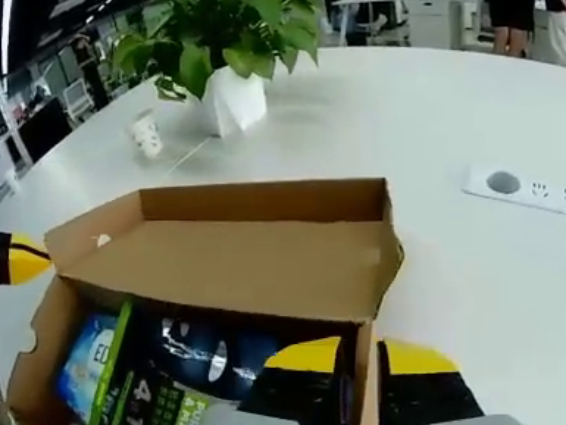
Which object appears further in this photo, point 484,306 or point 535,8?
point 535,8

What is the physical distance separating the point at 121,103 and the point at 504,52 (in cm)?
266.2

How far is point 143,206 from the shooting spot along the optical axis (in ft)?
1.21

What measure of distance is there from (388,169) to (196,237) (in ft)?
0.78

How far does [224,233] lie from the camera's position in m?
0.31

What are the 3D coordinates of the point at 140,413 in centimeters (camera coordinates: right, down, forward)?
(-9.6, 12.2, 14.9)

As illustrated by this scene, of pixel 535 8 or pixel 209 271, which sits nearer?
pixel 209 271

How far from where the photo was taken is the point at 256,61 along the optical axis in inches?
16.98

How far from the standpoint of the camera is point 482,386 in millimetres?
158

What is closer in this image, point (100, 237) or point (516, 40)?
point (100, 237)

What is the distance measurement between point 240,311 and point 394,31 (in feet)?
15.44

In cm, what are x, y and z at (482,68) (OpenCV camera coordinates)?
(44.6, -33.8, 55.2)

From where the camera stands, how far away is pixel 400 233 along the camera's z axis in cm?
28.5

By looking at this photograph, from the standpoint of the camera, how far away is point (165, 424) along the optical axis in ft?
0.46

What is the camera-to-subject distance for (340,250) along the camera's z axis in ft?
0.76

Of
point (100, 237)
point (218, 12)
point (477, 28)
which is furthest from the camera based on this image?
point (477, 28)

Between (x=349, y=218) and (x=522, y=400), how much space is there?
217mm

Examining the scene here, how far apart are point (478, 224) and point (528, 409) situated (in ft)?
0.61

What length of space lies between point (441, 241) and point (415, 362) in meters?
0.21

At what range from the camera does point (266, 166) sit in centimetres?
44.0

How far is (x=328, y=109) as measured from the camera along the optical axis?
53.3 cm

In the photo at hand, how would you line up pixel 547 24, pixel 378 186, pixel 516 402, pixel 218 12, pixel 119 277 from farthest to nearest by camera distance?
1. pixel 547 24
2. pixel 218 12
3. pixel 378 186
4. pixel 119 277
5. pixel 516 402

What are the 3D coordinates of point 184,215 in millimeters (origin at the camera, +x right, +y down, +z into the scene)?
(-117, 5, 354)
